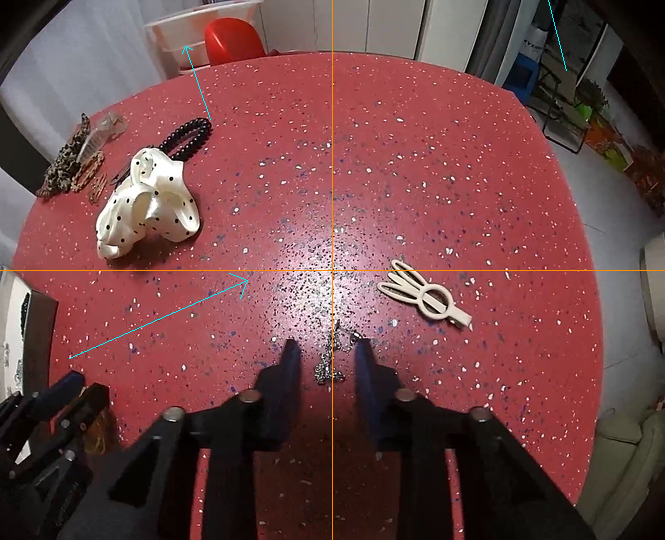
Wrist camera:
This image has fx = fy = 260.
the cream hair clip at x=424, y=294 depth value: 13.2 centimetres
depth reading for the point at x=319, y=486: 10.7 centimetres
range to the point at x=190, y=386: 12.3 centimetres
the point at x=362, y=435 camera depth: 11.5 centimetres
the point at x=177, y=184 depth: 12.2 centimetres
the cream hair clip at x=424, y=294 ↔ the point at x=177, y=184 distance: 15.3 centimetres
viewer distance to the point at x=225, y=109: 19.0 centimetres
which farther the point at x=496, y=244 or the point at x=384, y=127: the point at x=384, y=127
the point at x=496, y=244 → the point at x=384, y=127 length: 12.4 centimetres
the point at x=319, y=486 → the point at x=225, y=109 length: 30.4 centimetres
